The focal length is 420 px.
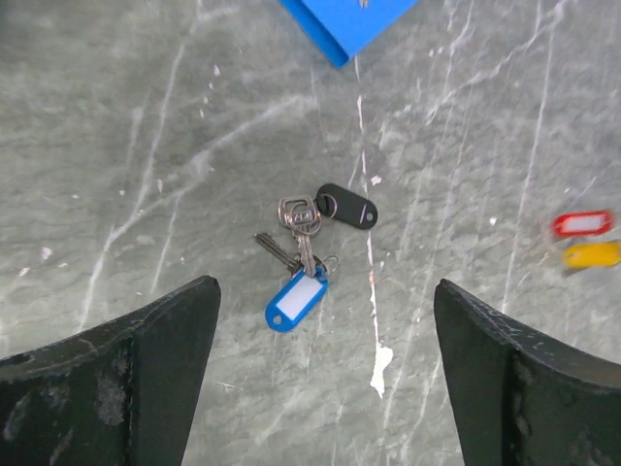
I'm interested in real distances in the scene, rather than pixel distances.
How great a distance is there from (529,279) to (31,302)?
34.9 cm

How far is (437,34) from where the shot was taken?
335mm

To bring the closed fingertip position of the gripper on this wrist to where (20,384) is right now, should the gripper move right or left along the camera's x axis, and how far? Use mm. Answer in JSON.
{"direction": "left", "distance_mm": 47}

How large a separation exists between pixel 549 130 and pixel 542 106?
0.076ft

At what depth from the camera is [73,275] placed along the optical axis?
0.762 ft

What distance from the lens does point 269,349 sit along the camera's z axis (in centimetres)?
26.3

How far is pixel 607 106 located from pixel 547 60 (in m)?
0.090

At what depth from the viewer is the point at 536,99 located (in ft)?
1.205

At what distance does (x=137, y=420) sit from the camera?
0.093m

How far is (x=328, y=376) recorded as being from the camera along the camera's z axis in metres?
0.274

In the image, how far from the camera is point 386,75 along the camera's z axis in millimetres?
314

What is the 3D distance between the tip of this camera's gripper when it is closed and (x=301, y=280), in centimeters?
12.1

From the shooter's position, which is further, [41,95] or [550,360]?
[41,95]

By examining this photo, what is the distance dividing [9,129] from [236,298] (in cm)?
14.9

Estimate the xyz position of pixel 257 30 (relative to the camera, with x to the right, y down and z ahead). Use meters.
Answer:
(-0.035, -0.135, 0.282)

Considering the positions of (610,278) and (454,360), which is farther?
(610,278)

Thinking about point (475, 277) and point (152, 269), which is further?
point (475, 277)

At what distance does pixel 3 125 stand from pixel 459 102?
305 millimetres

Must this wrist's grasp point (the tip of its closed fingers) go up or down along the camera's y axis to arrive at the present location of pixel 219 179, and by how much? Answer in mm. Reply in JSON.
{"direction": "up", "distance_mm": 52}

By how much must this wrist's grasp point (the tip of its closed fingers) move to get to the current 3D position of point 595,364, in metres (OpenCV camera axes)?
(0.046, 0.006, -0.077)

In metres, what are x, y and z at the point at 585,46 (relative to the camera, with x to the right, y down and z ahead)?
(0.279, -0.189, 0.401)

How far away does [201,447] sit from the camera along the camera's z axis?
244 mm

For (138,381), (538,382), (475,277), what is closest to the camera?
(538,382)

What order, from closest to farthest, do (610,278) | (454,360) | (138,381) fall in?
(138,381), (454,360), (610,278)

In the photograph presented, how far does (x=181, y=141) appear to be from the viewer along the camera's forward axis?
25.8cm

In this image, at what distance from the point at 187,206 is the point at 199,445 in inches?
5.45

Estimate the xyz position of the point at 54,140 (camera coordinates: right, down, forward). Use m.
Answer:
(-0.137, -0.050, 0.236)
